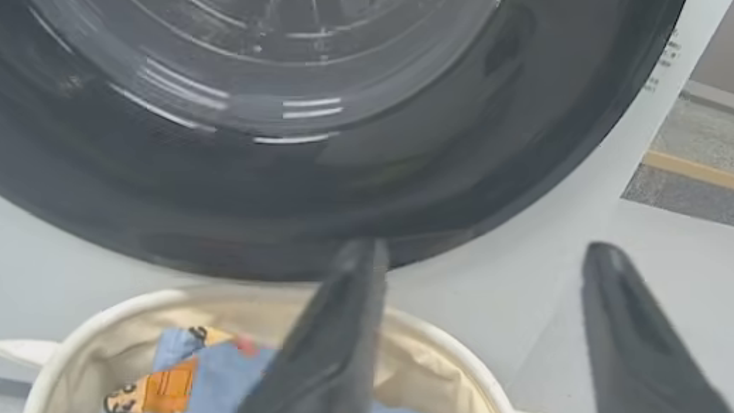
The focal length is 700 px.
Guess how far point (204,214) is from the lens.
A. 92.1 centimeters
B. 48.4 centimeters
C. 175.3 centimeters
B
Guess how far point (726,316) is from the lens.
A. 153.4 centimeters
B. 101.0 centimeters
B
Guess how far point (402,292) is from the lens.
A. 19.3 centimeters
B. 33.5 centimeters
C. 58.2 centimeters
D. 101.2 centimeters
C
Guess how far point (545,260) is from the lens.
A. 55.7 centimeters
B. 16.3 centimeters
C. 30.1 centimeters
A
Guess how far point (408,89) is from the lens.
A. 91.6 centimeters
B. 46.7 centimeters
B
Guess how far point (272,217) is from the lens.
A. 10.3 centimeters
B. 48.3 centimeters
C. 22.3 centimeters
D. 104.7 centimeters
B
